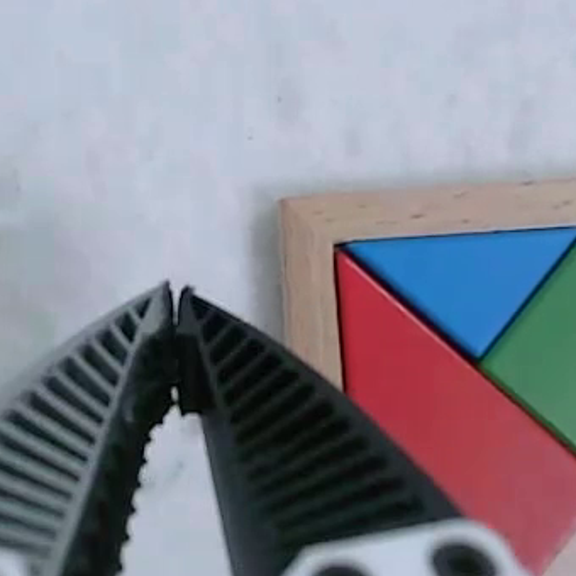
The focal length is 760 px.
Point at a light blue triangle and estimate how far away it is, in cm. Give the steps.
Position in the image: (466, 282)
Edge pixels: (462, 234), (469, 354)
Size in the image = √((469 − 462)² + (354 − 234)²) = 120 px
Actual size ≈ 2.3 cm
Depth = focal length × actual size ÷ size in the image = 760 × 2.3 ÷ 120 = 14.6 cm
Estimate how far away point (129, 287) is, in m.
0.156
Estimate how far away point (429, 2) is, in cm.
16.6
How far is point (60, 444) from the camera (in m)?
0.088
